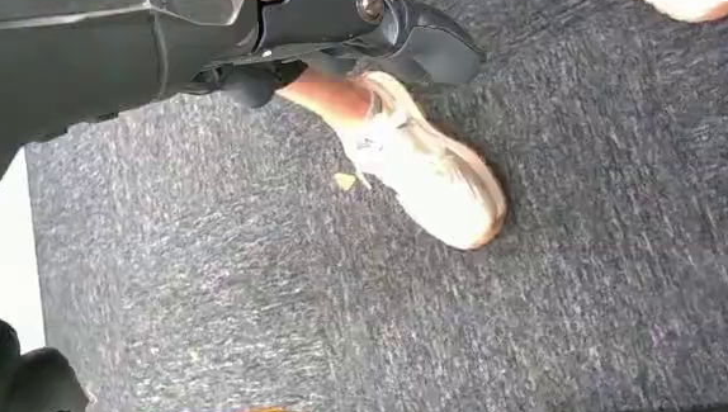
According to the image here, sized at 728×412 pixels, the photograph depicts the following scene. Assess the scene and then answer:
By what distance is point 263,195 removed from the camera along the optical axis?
2.627 ft

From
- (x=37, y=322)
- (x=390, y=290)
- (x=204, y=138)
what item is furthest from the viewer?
(x=37, y=322)

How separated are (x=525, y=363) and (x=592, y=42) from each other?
0.335 metres

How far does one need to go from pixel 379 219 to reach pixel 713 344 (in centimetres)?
36.7

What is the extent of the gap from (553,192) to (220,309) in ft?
1.784

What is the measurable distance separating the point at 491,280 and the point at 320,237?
245 millimetres

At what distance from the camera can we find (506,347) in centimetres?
59.4

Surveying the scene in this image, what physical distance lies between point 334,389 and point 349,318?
0.102 metres

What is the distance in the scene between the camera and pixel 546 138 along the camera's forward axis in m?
0.573

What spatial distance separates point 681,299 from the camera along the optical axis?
0.500m

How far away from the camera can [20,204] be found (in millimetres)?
1184

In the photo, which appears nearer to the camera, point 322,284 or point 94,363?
point 322,284

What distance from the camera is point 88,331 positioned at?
107.6 cm

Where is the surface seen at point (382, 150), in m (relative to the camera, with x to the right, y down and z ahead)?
(0.019, -0.058, 0.573)

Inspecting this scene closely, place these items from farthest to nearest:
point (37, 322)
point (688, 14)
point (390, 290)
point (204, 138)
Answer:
point (37, 322)
point (204, 138)
point (390, 290)
point (688, 14)

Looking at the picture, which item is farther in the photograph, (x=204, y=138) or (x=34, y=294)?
(x=34, y=294)

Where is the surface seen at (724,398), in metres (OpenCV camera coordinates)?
(0.314, 0.168, 0.479)

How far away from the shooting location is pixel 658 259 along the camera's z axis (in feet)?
1.678

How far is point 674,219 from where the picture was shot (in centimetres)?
50.5

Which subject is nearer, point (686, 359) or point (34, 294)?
point (686, 359)

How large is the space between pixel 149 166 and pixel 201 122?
0.152 metres

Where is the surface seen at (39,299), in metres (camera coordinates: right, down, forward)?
(-0.729, 0.212, 1.194)

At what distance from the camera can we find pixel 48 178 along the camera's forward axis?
3.755 ft
